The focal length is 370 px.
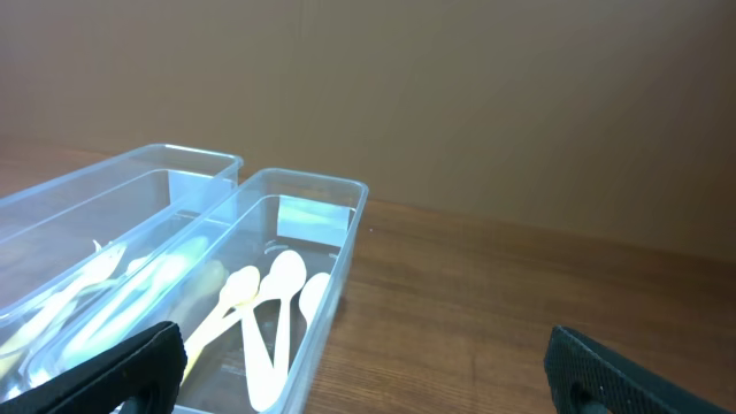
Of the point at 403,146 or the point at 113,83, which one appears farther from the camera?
the point at 113,83

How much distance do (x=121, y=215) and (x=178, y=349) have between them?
419mm

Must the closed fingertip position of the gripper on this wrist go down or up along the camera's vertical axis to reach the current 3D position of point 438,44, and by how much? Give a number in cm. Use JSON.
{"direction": "up", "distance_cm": 26.0}

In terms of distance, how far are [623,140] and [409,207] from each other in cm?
32.6

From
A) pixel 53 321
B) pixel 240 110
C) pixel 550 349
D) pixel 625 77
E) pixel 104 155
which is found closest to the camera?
pixel 550 349

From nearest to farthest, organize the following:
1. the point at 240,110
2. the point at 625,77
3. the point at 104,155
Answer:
the point at 625,77 < the point at 240,110 < the point at 104,155

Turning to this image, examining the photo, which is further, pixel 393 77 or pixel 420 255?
pixel 393 77

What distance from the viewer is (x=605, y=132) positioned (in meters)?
0.530

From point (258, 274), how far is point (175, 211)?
185 mm

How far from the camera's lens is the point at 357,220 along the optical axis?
0.379 metres

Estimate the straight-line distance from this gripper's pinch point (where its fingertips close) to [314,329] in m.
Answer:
0.168

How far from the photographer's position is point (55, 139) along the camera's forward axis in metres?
0.703

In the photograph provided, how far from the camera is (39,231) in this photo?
340 mm

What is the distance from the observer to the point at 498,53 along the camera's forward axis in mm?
510

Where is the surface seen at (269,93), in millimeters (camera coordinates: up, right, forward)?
(179, -152, 595)

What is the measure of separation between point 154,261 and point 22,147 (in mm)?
510

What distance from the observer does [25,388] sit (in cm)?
26.5

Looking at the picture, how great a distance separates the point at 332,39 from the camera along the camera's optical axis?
0.541 metres

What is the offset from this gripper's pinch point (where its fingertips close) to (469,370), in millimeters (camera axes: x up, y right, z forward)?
(-112, 94, 236)

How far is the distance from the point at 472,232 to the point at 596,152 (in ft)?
0.704

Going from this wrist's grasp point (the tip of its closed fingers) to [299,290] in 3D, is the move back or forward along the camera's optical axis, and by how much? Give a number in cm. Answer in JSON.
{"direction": "forward", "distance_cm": 28.6}

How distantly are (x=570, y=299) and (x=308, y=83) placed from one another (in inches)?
18.51

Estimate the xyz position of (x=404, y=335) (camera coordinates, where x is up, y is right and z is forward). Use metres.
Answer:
(-0.125, 0.039, 0.361)

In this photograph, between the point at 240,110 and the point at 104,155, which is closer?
the point at 240,110

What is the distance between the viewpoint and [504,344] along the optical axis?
0.365m

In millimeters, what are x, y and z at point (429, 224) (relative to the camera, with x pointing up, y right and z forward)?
(-30, 101, 578)

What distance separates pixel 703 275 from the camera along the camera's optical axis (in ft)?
1.761
